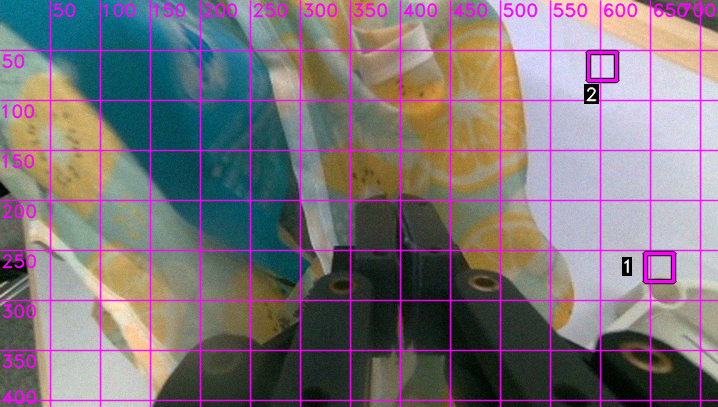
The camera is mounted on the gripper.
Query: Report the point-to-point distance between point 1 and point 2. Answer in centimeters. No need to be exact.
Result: ~16 cm
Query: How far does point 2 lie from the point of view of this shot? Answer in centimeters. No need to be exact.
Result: ~29 cm
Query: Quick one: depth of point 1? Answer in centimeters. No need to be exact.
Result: ~21 cm
